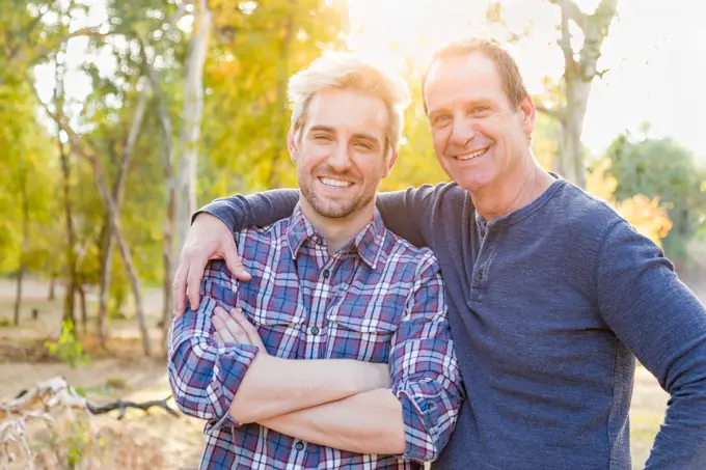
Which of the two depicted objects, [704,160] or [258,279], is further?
[704,160]

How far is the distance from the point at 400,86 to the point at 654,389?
8.35m

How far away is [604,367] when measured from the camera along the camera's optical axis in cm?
204

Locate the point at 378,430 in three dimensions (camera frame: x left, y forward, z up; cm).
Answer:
(-7, 207, -55)

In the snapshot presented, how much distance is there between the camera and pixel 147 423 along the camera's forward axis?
679 centimetres

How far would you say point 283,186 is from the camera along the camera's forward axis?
32.2 feet

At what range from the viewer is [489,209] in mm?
2281

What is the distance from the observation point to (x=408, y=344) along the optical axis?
2225mm

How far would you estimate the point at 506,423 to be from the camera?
209 cm

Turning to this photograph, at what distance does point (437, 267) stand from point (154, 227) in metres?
17.7

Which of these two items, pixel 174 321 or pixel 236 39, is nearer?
pixel 174 321

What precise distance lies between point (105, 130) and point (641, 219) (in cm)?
1165

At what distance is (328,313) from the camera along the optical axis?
2.33 meters

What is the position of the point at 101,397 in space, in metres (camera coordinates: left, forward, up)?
(3.21, 9.40, -2.08)

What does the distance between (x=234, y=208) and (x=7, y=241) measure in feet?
67.6

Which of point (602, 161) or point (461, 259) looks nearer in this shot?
point (461, 259)

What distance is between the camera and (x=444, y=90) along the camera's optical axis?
230 centimetres

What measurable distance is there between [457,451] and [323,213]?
852 mm

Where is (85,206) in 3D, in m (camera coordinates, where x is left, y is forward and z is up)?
(6.72, 18.56, 0.70)

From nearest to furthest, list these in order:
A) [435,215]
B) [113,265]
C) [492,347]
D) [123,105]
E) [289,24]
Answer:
[492,347]
[435,215]
[289,24]
[123,105]
[113,265]

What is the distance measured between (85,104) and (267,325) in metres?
12.4

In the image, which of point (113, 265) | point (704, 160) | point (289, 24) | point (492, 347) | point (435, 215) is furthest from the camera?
point (704, 160)

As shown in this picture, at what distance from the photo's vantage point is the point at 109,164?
18.2m
